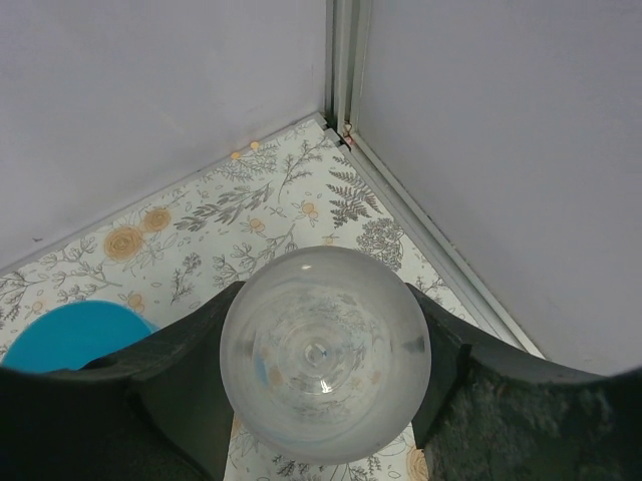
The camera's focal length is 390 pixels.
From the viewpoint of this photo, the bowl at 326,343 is 10.9 cm away.
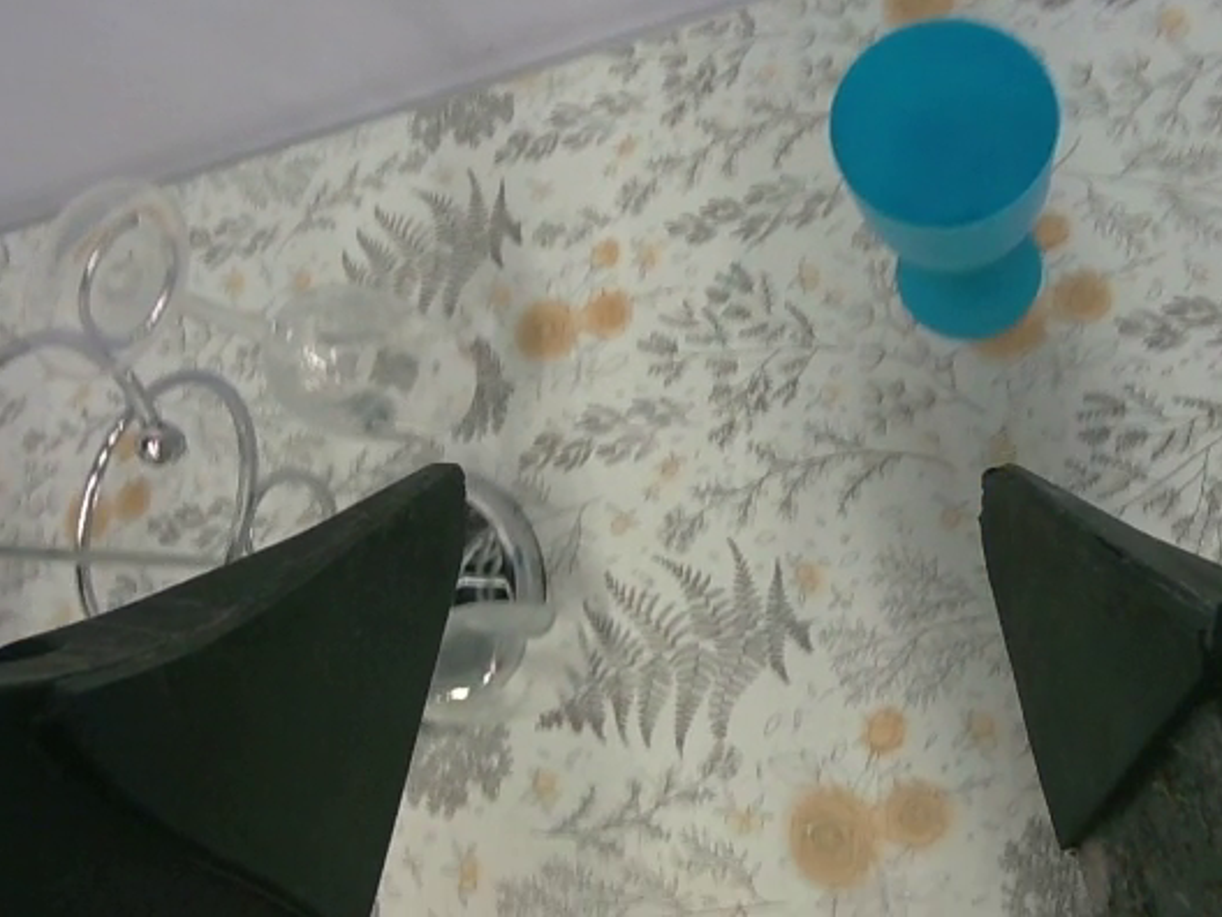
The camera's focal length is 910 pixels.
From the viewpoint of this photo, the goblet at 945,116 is 34.8 cm away.
